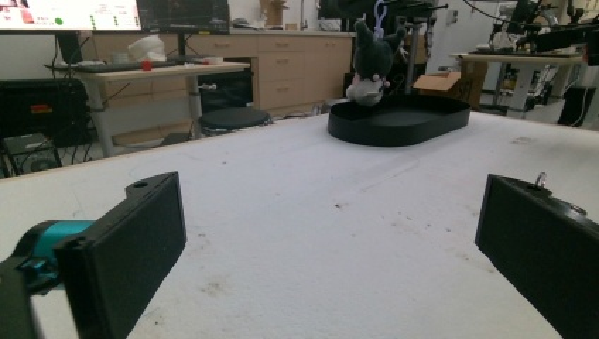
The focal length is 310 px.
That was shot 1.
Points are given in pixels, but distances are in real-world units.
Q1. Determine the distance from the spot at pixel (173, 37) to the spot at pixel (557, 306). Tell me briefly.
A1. I get 223.6 centimeters.

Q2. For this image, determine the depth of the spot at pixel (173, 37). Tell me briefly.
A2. Somewhere near 193.8 centimeters.

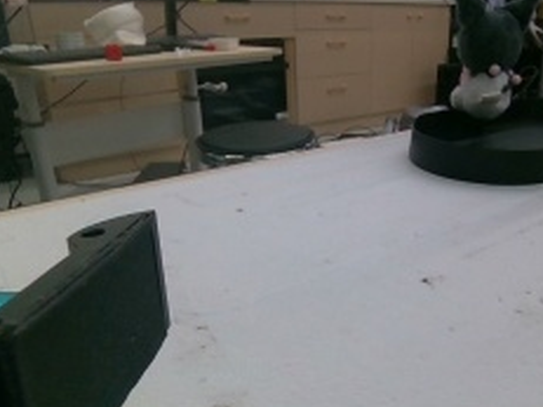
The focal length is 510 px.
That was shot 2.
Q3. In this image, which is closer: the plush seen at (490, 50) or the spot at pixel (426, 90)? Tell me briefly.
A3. The closer one is the plush seen at (490, 50).

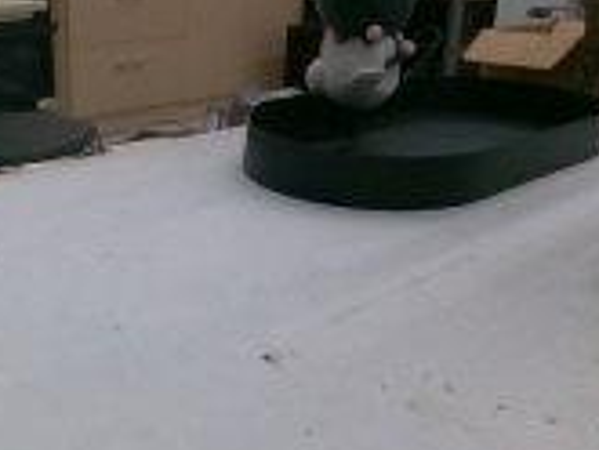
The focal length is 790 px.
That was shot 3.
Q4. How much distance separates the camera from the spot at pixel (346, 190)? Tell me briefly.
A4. 43.0 centimeters.

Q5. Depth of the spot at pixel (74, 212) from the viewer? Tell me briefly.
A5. 40.2 centimeters or so.

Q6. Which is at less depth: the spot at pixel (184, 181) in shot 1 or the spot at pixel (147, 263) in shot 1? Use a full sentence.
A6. The spot at pixel (147, 263) in shot 1 is the nearer one.

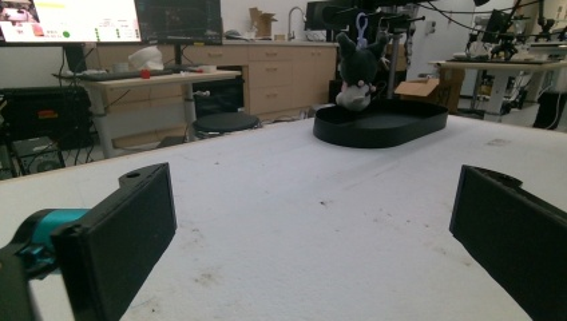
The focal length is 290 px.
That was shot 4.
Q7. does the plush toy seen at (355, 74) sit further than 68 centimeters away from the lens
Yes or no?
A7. No

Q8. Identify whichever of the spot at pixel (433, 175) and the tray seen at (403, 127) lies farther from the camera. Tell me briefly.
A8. I'd go with the tray seen at (403, 127).

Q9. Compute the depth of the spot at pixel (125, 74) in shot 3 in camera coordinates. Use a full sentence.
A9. The camera is 296.6 centimeters from the spot at pixel (125, 74) in shot 3.

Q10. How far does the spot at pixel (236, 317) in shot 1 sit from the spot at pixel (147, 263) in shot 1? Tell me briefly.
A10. Close to 10.6 centimeters.

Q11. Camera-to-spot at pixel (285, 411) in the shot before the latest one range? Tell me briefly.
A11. 24.3 centimeters.

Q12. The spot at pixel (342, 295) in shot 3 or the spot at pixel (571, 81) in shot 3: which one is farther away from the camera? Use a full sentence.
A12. The spot at pixel (571, 81) in shot 3 is the farther one.

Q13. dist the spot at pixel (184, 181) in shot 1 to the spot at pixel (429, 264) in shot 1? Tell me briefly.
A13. It's about 23.8 centimeters.

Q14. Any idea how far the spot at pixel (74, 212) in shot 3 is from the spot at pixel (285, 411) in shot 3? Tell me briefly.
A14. Best guess: 20.6 centimeters.

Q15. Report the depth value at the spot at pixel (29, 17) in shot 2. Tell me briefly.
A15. Close to 218.3 centimeters.

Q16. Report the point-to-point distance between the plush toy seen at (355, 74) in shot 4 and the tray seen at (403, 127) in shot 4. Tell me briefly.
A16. Somewhere around 14.7 centimeters.

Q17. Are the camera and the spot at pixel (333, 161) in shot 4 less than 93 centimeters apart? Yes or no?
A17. Yes

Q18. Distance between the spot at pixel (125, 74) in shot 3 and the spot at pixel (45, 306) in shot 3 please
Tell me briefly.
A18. They're about 279.6 centimeters apart.

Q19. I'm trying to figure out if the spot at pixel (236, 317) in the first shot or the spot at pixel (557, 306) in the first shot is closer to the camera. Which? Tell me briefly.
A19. the spot at pixel (557, 306) in the first shot

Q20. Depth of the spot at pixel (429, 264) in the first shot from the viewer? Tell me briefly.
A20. Around 20.0 centimeters.

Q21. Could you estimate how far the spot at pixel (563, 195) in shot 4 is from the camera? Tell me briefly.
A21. Roughly 28.7 centimeters.

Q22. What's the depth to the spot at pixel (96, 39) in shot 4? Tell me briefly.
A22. Approximately 143.7 centimeters.

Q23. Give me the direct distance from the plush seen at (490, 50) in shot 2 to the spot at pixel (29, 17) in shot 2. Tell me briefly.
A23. Close to 214.3 centimeters.

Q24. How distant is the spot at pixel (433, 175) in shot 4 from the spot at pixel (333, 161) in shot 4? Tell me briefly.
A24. The distance is about 11.7 centimeters.

